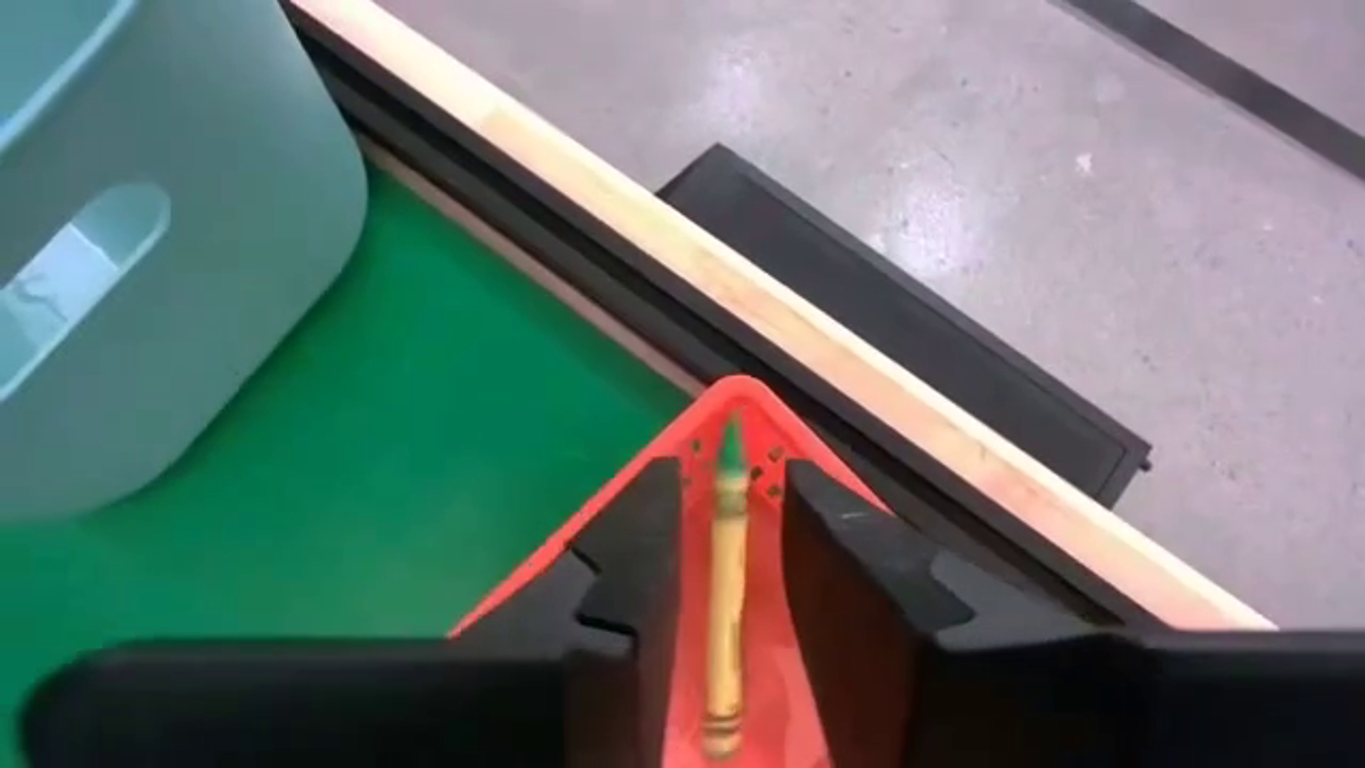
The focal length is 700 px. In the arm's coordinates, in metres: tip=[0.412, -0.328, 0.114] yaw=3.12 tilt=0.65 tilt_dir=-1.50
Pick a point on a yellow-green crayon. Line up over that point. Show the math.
Yellow-green crayon: pixel (732, 472)
Spot straight below the gripper: (735, 538)
Error right in the picture: about -0.001 m
Error up in the picture: about 0.012 m
Picture right, in the arm's axes = (cos(yaw), sin(yaw)) = (cos(3.12), sin(3.12)) = (-1.000, 0.022)
Picture up, in the arm's axes = (-sin(yaw), cos(yaw)) = (-0.022, -1.000)
Move = error right * picture right + error up * picture up = -0.001 * (-1.000, 0.022) + 0.012 * (-0.022, -1.000) = (0.001, -0.012) m
Target = tip + move = (0.412, -0.328) + (0.001, -0.012) = (0.413, -0.340) m
Distance to move = sqrt(0.001^2 + (-0.012)^2) = 0.012 m
Already lined up (within 0.02 m)? 0.012 < 0.02, so yes
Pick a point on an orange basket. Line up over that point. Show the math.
Orange basket: pixel (771, 438)
Spot straight below the gripper: (735, 538)
Error right in the picture: about 0.008 m
Error up in the picture: about 0.019 m
Picture right, in the arm's axes = (cos(yaw), sin(yaw)) = (cos(3.12), sin(3.12)) = (-1.000, 0.022)
Picture up, in the arm's axes = (-sin(yaw), cos(yaw)) = (-0.022, -1.000)
Move = error right * picture right + error up * picture up = 0.008 * (-1.000, 0.022) + 0.019 * (-0.022, -1.000) = (-0.008, -0.019) m
Target = tip + move = (0.412, -0.328) + (-0.008, -0.019) = (0.404, -0.347) m
Distance to move = sqrt((-0.008)^2 + (-0.019)^2) = 0.021 m
Already lined up (within 0.02 m)? 0.021 >= 0.02, so no
